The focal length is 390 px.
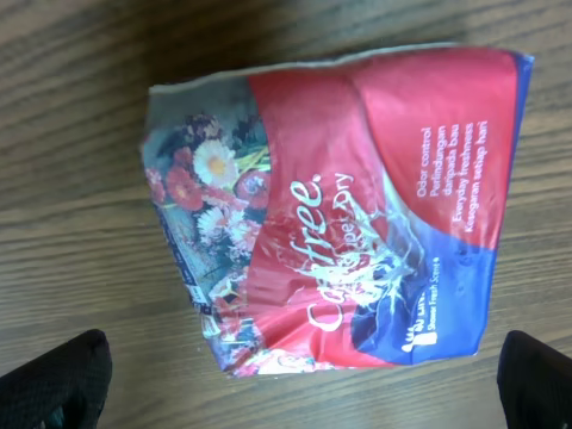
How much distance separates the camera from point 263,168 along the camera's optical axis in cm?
11.6

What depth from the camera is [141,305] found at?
224mm

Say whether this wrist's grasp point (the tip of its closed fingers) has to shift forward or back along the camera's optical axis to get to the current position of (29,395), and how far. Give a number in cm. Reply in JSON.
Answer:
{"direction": "back", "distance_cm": 2.4}

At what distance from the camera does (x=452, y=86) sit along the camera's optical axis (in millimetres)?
109

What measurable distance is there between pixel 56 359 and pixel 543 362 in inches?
3.84

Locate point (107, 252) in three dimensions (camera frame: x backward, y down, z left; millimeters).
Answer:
(-201, 19, 92)

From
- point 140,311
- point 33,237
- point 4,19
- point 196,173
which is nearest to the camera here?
point 196,173

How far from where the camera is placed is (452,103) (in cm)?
11.0

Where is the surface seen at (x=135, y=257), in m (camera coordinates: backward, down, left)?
(-0.204, 0.023, 0.079)

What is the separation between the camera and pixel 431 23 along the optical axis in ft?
0.479

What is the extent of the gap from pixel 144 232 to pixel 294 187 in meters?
0.108

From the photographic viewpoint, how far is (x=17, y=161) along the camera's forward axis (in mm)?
172

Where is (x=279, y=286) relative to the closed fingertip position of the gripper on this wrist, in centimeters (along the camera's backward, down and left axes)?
(-4.4, -0.8, 0.4)

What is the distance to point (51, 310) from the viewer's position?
223 mm

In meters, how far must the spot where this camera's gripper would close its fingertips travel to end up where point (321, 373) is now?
0.188

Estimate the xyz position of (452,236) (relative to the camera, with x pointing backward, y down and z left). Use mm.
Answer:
(-131, 8, -57)

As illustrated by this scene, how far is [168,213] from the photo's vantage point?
0.413ft

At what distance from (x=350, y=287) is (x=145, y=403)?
8.41 inches

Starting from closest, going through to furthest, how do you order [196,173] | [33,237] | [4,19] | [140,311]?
[196,173] → [4,19] → [33,237] → [140,311]

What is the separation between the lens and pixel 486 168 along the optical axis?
4.65 inches

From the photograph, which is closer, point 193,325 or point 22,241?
point 22,241

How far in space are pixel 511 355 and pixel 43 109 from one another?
0.600 feet

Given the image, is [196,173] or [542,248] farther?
[542,248]

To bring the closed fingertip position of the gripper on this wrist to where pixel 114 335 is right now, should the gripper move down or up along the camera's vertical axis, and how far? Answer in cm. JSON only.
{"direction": "down", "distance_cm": 3.9}

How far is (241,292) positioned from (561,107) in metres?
0.160

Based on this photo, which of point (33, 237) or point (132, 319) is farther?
point (132, 319)

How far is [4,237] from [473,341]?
0.736ft
